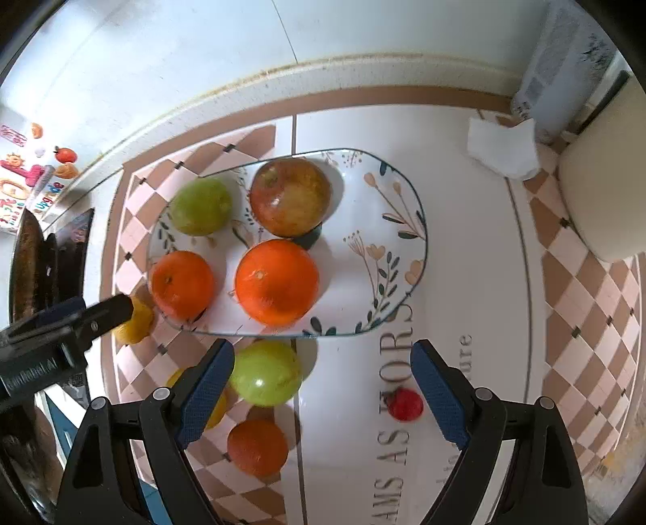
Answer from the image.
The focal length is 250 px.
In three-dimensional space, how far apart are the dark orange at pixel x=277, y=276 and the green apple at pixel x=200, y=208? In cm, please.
10 cm

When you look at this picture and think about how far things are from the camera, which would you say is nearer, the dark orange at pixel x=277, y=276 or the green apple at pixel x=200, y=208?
the dark orange

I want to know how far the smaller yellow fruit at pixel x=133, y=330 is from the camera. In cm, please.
21 cm

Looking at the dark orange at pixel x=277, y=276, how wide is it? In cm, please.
6 cm

